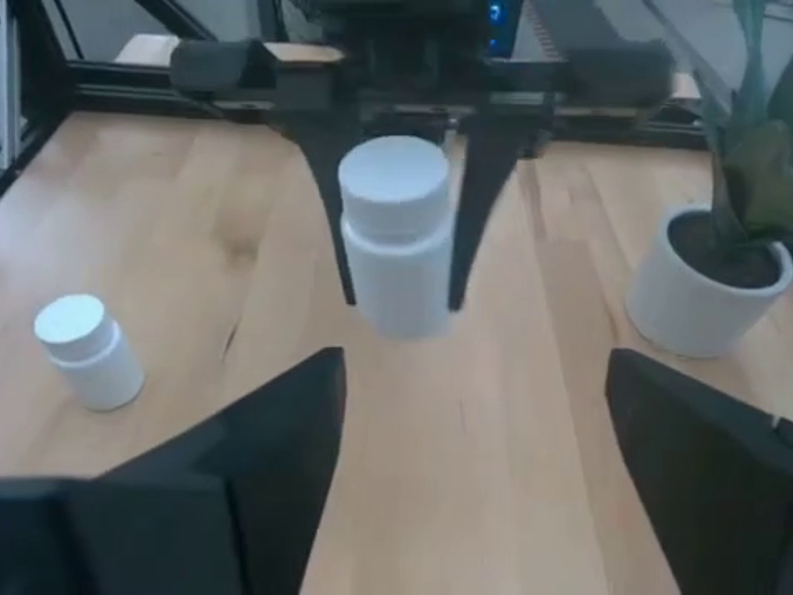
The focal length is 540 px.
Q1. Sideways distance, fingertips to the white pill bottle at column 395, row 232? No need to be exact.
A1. It comes to 2cm left.

